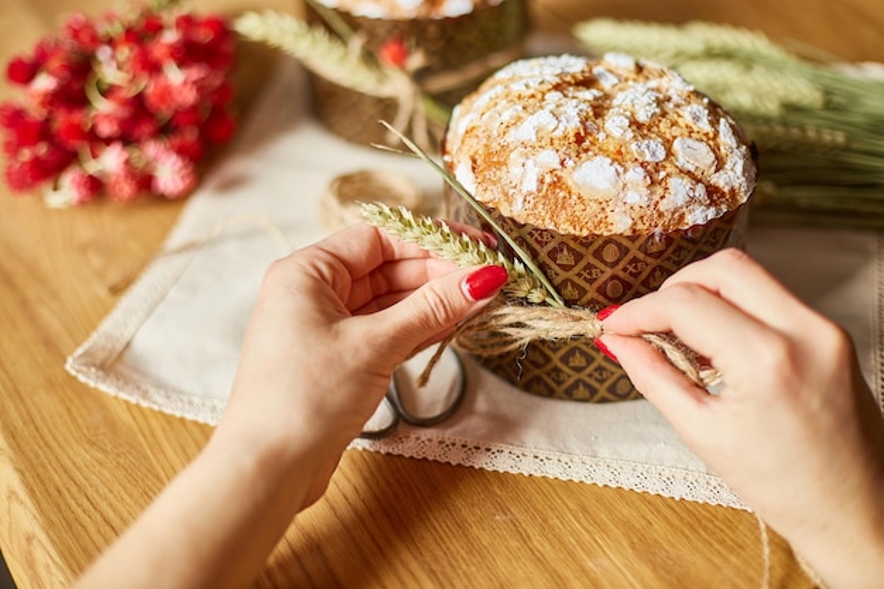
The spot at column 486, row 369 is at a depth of fifty centimetres.
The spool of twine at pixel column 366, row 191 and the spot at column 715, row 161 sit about eighteen centimetres from each other.
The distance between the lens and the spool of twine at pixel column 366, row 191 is fifty-seven centimetres.
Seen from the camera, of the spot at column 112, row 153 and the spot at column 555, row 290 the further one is the spot at column 112, row 153.
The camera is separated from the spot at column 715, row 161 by forty-four centimetres.
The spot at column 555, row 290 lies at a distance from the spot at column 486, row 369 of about six centimetres.
